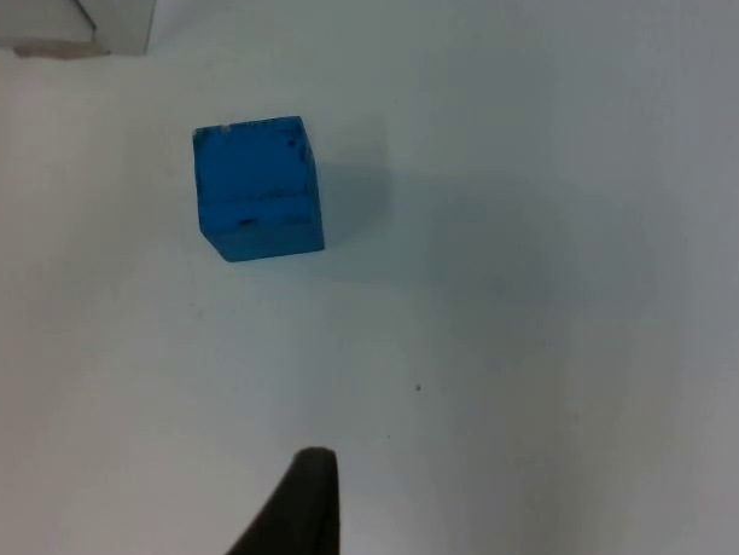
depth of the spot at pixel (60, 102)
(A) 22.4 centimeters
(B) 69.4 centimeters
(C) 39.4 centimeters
C

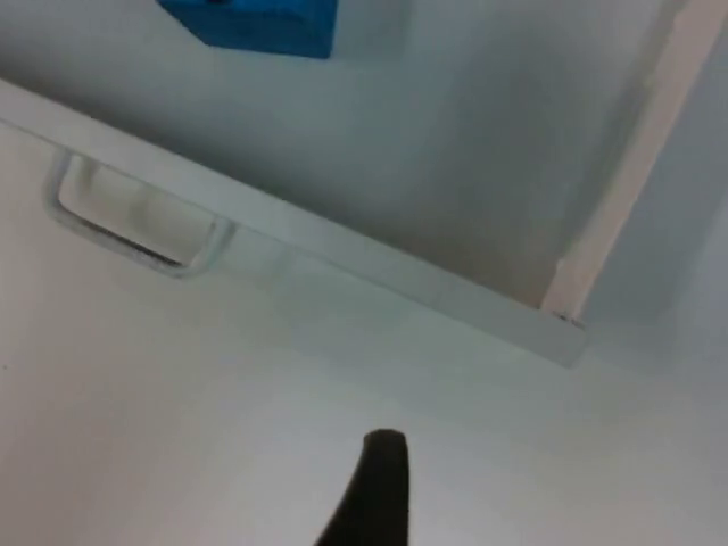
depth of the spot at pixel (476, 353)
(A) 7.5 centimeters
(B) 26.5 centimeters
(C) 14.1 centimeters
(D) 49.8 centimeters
B

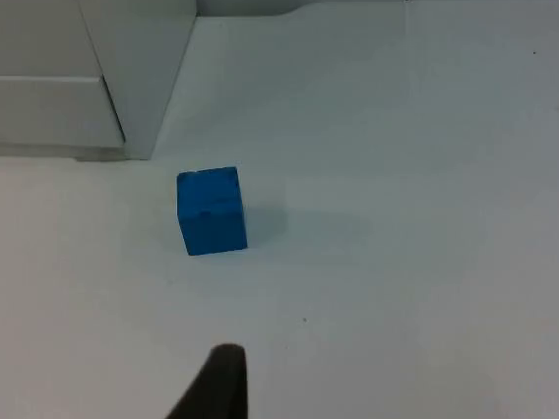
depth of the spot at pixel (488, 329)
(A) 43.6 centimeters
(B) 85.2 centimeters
A

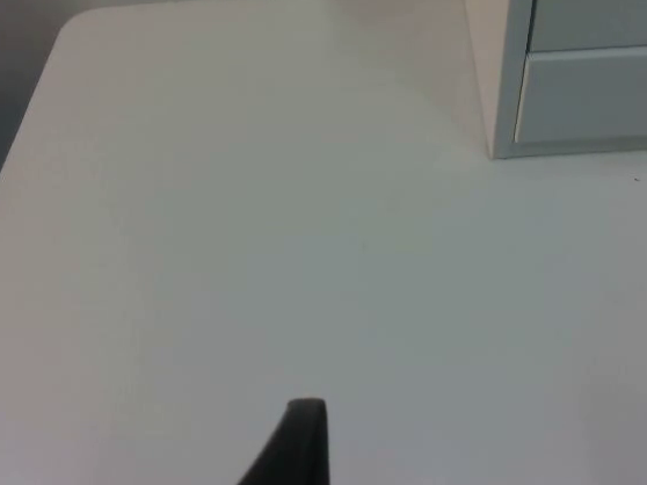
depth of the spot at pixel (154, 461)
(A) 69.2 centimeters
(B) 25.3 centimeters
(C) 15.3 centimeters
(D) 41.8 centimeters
D

